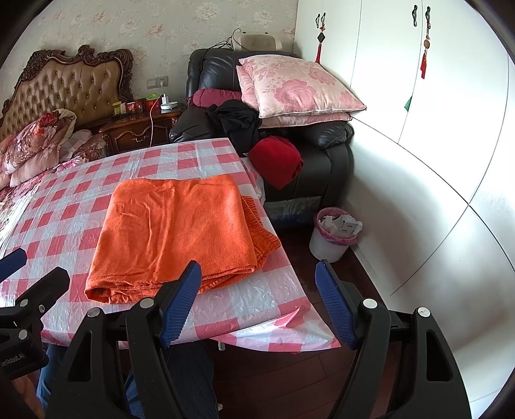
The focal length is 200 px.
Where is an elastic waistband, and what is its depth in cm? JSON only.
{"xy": [261, 235], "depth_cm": 30.1}
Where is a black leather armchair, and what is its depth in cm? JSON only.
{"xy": [322, 151], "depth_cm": 91.9}
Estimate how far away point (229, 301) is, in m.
0.252
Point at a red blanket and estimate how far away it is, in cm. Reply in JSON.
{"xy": [277, 158], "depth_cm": 74.2}
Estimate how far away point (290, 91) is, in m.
0.754
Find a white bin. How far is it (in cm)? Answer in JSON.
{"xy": [335, 235], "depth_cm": 90.8}
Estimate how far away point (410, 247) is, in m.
0.665
